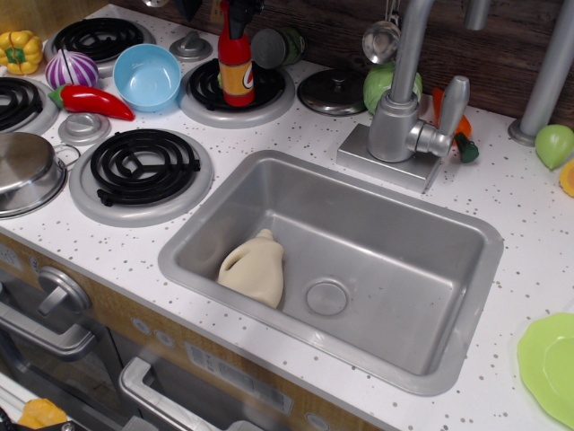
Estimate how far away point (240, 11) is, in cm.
46.1
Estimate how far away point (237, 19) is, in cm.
47.3
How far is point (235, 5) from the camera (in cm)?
45.9
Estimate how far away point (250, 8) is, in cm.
46.7
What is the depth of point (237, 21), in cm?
47.7
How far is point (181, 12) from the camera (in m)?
0.51
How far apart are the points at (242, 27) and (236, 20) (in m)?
0.01
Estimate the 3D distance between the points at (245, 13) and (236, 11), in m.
0.009
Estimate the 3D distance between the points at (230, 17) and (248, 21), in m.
0.04
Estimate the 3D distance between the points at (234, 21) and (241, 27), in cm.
0.8
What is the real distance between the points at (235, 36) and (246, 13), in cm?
3.3
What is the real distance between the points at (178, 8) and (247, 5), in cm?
7.7
